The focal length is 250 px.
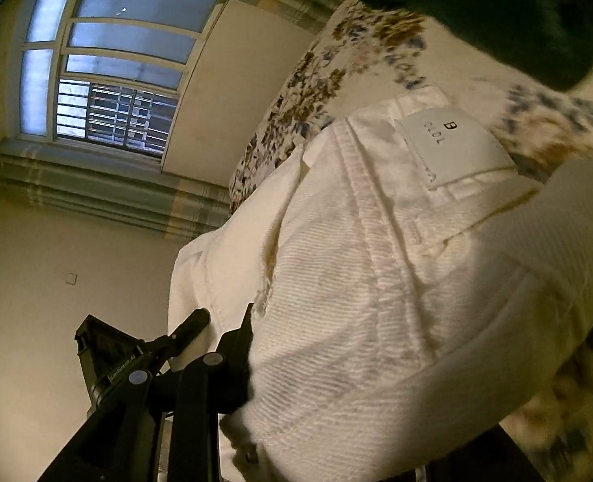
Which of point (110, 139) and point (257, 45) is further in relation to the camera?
point (110, 139)

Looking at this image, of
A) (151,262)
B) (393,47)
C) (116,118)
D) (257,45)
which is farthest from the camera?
(151,262)

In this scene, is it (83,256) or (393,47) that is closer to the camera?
(393,47)

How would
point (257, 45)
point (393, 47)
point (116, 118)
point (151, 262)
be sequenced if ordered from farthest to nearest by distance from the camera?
point (151, 262) → point (116, 118) → point (257, 45) → point (393, 47)

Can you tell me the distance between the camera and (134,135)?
1464 mm

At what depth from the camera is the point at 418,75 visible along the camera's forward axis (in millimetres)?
271

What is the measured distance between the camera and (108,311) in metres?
1.361

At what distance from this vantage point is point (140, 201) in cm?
157.4

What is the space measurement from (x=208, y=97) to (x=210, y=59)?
243 mm

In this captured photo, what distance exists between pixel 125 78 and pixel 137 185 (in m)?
0.796

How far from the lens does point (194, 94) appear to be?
3.795 ft

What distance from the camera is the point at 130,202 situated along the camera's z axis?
1.547 metres

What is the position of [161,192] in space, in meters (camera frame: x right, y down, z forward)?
(-0.962, -0.352, 1.583)

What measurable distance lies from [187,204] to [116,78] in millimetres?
1121

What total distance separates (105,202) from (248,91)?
132.7cm

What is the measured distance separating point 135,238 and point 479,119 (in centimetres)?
216.5

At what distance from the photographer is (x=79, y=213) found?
1.496 metres

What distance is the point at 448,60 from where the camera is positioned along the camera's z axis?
0.225 metres

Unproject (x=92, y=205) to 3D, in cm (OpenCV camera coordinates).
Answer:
(-154.8, -28.3, 142.6)

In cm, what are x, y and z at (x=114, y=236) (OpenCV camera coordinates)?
(-146.7, -5.0, 163.7)

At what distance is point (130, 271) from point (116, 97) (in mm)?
1302

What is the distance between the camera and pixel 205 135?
1408 mm

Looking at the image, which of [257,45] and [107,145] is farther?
[107,145]
